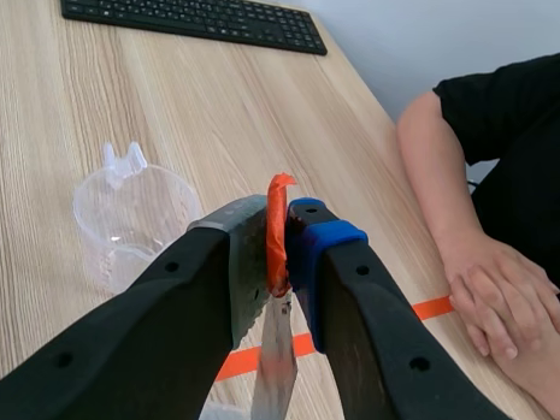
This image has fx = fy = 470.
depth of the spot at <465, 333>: 516 mm
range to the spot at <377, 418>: 66 mm
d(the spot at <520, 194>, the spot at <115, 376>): 613 mm
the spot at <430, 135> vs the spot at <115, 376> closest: The spot at <115, 376>
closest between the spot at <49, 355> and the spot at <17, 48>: The spot at <49, 355>
